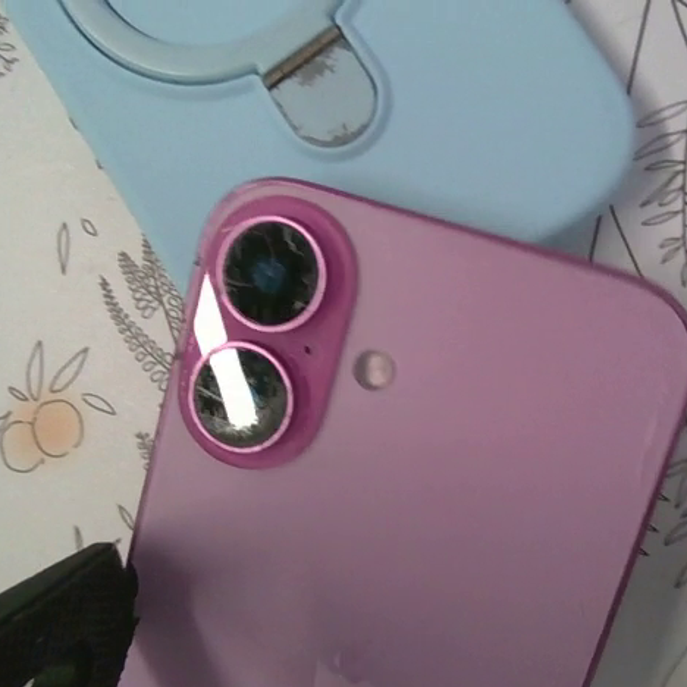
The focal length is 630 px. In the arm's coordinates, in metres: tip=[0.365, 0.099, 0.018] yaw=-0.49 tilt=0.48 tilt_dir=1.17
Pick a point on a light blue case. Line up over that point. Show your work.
Light blue case: at (442, 103)
Going straight down, the gripper lands at: (448, 582)
Gap right in the image ~ 0.000 m
Gap up in the image ~ 0.072 m
Image right, in the arm's axes = (cos(yaw), sin(yaw)) = (cos(-0.49), sin(-0.49)) = (0.882, -0.471)
Image up, in the arm's axes = (-sin(yaw), cos(yaw)) = (0.471, 0.882)
Move = gap right * image right + gap up * image up = 0.000 * (0.882, -0.471) + 0.072 * (0.471, 0.882) = (0.034, 0.064) m
Goal = tip + move = (0.365, 0.099) + (0.034, 0.064) = (0.399, 0.163) m
Length of the move = sqrt(0.034**2 + 0.064**2) = 0.072 m
Lined up before the move (within 0.02 m)? 0.072 >= 0.02, so no
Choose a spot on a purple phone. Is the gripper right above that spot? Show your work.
Purple phone: at (427, 486)
Going straight down, the gripper lands at: (448, 582)
Gap right in the image ~ -0.002 m
Gap up in the image ~ 0.016 m
Image right, in the arm's axes = (cos(yaw), sin(yaw)) = (cos(-0.49), sin(-0.49)) = (0.882, -0.471)
Image up, in the arm's axes = (-sin(yaw), cos(yaw)) = (0.471, 0.882)
Move = gap right * image right + gap up * image up = -0.002 * (0.882, -0.471) + 0.016 * (0.471, 0.882) = (0.006, 0.015) m
Goal = tip + move = (0.365, 0.099) + (0.006, 0.015) = (0.371, 0.114) m
Length of the move = sqrt(0.006**2 + 0.015**2) = 0.016 m
Lined up (within 0.02 m)? 0.016 < 0.02, so yes
